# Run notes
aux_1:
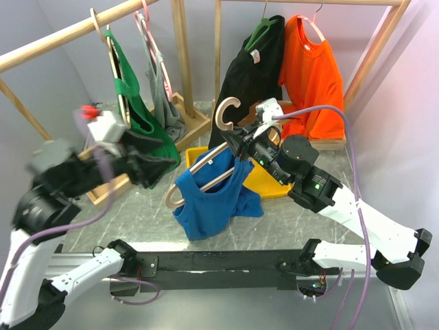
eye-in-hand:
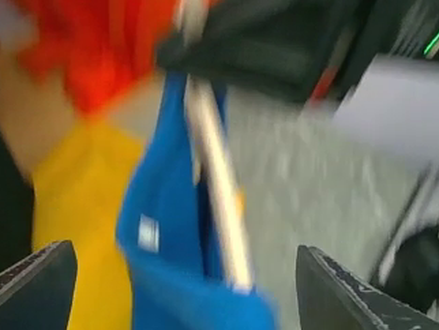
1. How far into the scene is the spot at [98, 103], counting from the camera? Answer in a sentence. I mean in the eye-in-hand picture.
Looking through the camera, the spot at [98, 103] is about 0.840 meters away.
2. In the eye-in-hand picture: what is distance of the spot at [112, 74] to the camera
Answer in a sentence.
The camera sees the spot at [112, 74] at a depth of 0.858 meters.
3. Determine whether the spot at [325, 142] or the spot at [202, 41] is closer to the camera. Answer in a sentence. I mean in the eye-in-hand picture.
Comparing the spot at [325, 142] and the spot at [202, 41], the smaller distance from the camera belongs to the spot at [202, 41].
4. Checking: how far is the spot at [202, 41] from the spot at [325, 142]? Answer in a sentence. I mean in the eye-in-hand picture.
The direct distance between the spot at [202, 41] and the spot at [325, 142] works out to 0.662 meters.
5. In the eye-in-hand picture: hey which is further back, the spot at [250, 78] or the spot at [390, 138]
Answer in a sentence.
Of the spot at [250, 78] and the spot at [390, 138], the one with the larger depth is the spot at [390, 138].
